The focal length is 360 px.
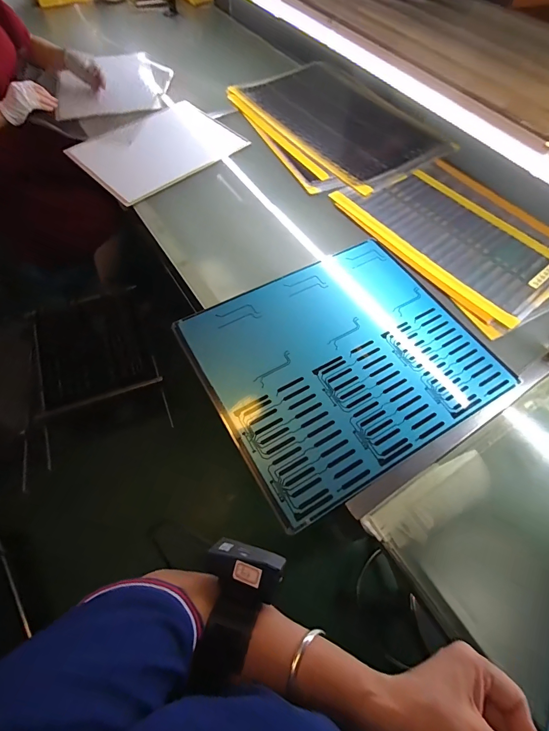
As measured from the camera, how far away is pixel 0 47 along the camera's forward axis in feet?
3.469

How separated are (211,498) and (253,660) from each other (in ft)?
3.711

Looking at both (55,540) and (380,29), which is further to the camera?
(55,540)

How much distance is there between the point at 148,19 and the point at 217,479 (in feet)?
6.639

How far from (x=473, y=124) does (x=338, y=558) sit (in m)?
1.153

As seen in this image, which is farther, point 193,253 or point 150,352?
point 150,352

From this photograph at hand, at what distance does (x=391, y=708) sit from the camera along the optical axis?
10.06 inches

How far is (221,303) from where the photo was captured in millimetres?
741

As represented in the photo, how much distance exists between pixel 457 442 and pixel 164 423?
1067 mm

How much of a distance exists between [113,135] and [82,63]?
0.245 m

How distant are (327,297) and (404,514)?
425 mm

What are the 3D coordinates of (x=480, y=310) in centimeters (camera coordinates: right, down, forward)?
(42.3, -11.4, 74.9)

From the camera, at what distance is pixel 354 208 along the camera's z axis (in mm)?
902

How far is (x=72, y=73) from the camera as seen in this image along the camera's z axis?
3.675 ft

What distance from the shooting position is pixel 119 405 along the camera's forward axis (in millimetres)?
1323

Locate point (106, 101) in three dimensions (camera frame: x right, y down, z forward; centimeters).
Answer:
(-52.6, -82.6, 113.4)

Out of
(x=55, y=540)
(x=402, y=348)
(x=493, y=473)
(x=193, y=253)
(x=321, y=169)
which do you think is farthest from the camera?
(x=55, y=540)

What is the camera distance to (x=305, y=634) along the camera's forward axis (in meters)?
0.299

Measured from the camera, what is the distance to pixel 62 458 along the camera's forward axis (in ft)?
4.114

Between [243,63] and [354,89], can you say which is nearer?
[354,89]

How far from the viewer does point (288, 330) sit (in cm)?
70.8

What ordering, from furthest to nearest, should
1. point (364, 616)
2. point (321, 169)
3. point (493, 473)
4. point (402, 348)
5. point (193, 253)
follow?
1. point (364, 616)
2. point (321, 169)
3. point (193, 253)
4. point (402, 348)
5. point (493, 473)

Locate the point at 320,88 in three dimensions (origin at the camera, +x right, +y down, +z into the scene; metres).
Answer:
(0.148, -0.896, 1.175)
